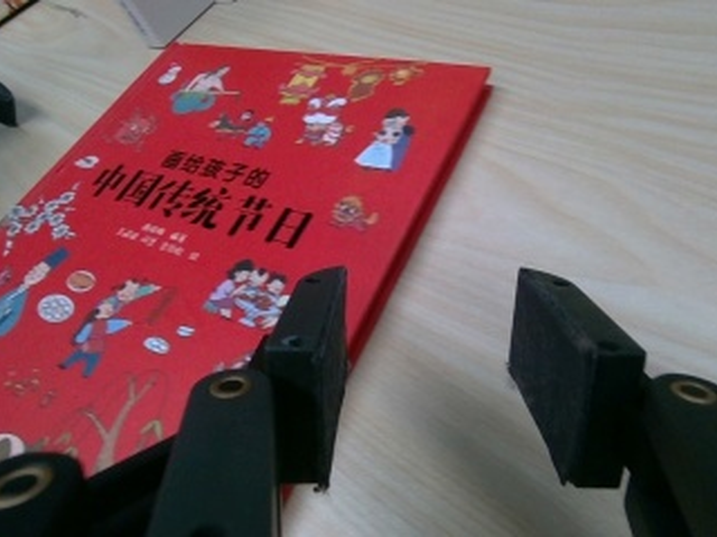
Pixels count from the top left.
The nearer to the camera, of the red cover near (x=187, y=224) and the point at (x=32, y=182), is the red cover near (x=187, y=224).
